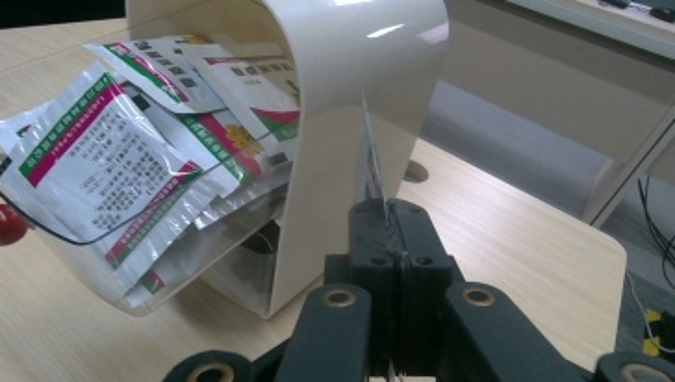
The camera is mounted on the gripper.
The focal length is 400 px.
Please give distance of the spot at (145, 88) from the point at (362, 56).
~102 mm
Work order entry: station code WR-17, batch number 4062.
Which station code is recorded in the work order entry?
The station code recorded in the entry is WR-17.
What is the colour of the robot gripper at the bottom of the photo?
Black
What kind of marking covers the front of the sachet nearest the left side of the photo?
Text
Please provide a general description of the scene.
A pale container lies on its side on a light wooden table, with a number of printed sachets inside it. A dark gripper extends into the view from the bottom, with a thin item at its fingertips. Part of another desk and some cables on the floor are visible in the background.
